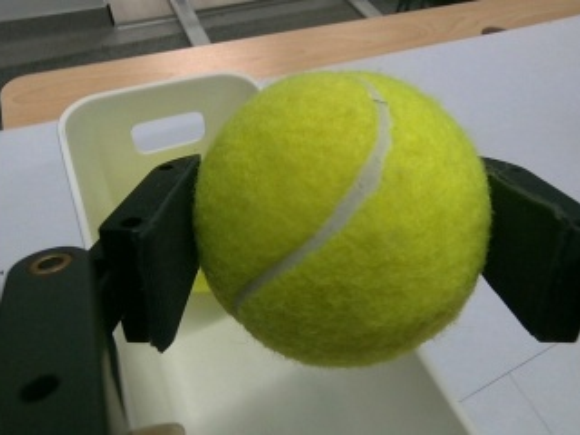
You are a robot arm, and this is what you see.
What's the camera depth reading for the yellow-green tennis ball near column 338, row 212? No need to be exact. Answer: 72 millimeters
What's the camera depth reading for the spot at column 539, row 133? No need to be exact. Answer: 352 millimeters
What's the camera depth reading for the spot at column 183, row 339? No need to be exact. Answer: 222 millimeters
